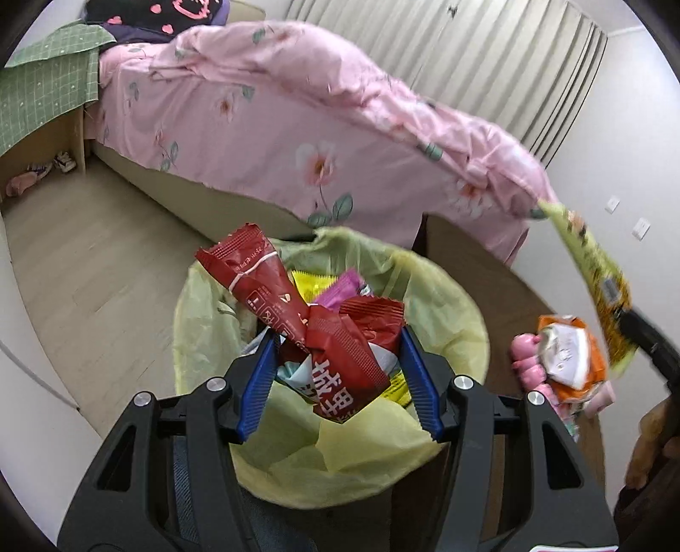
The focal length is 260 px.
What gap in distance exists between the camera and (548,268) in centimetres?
120.4

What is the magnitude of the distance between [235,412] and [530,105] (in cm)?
250.7

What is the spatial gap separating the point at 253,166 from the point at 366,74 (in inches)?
13.68

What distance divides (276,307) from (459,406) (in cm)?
7.9

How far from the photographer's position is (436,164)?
1.466ft

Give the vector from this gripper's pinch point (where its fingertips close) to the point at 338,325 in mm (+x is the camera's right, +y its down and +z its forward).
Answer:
(1, -13, -29)

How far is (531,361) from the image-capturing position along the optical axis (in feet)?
0.685

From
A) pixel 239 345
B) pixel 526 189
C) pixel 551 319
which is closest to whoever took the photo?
pixel 239 345

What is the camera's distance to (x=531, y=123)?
1454 millimetres

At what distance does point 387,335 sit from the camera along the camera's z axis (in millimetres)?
108

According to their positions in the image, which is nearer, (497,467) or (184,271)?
(497,467)

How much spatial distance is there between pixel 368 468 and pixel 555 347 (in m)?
0.288

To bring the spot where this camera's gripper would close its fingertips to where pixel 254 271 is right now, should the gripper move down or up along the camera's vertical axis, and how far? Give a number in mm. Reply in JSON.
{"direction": "up", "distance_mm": 34}

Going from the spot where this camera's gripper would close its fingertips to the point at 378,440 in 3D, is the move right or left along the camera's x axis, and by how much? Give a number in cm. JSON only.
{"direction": "right", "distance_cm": 2.4}

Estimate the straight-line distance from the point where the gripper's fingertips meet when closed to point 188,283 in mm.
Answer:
150

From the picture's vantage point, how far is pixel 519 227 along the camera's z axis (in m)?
0.454

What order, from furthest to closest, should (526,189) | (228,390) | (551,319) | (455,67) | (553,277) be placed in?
1. (455,67)
2. (553,277)
3. (526,189)
4. (551,319)
5. (228,390)

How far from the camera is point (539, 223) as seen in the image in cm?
147.6

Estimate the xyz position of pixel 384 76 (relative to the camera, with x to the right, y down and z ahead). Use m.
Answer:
(0.128, -0.530, 0.559)

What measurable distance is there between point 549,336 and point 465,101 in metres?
2.155

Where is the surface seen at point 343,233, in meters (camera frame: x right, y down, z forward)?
(0.007, -0.040, 0.276)

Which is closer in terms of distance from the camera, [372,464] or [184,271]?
[372,464]

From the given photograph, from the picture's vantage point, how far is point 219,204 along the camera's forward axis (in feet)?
2.286

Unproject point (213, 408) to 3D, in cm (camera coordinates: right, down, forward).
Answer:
(-3.6, 4.0, 6.2)

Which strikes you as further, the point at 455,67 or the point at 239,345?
the point at 455,67

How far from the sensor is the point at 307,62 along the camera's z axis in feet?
1.245

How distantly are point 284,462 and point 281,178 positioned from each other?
22.47 inches
